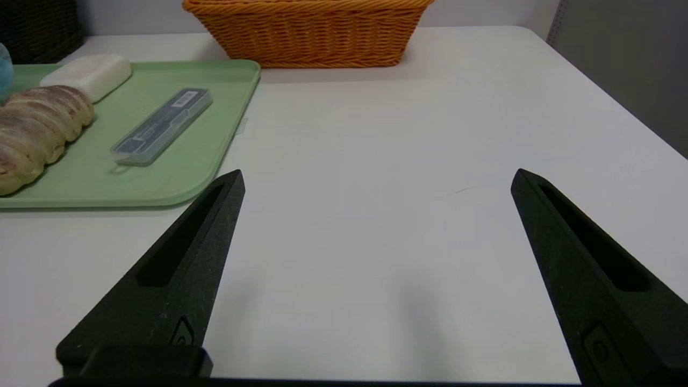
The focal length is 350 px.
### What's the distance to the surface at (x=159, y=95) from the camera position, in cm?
39.2

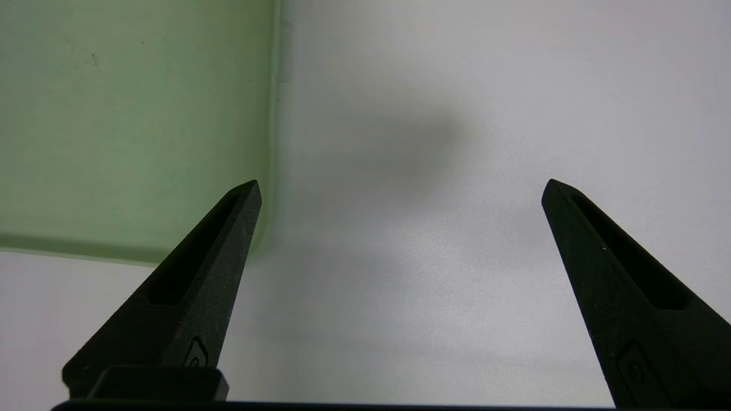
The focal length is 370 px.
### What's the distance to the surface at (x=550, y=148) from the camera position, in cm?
20.3

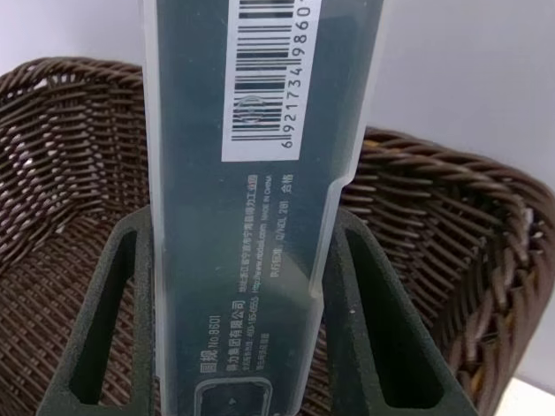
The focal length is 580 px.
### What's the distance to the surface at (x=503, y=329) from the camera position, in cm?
16.8

